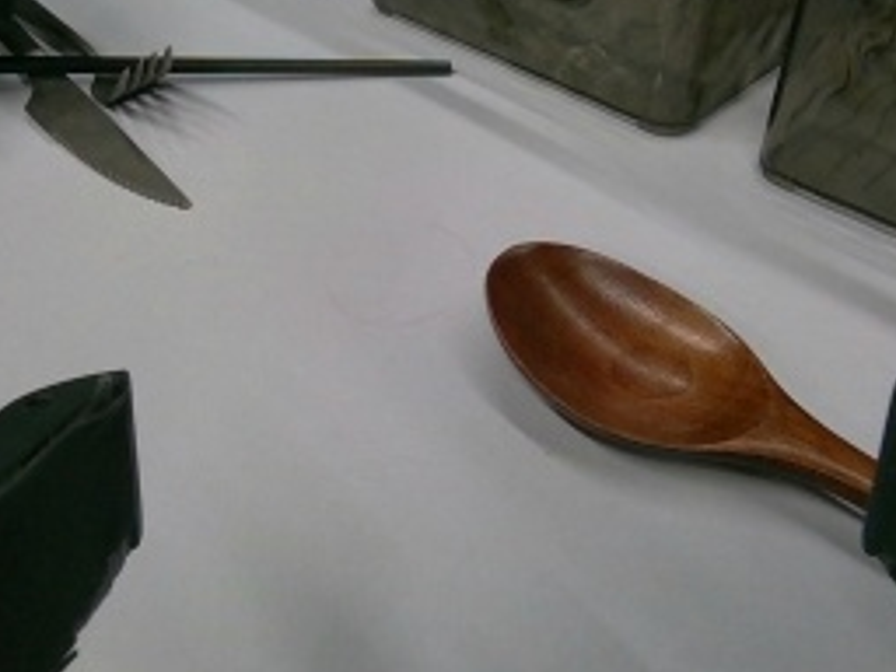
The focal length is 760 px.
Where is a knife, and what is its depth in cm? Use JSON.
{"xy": [64, 110], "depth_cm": 27.4}
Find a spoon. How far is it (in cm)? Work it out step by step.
Position in the image: (631, 358)
Edge pixels: (649, 446), (713, 317)
Size in pixels = √((713 - 649)² + (446 - 317)²) = 144 px
Physical size ≈ 3.0 cm
Depth = focal length × physical size / size in pixels = 760 × 3.0 / 144 = 15.8 cm
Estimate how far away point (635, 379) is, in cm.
15.5
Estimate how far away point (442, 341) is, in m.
0.18
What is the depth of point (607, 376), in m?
0.16
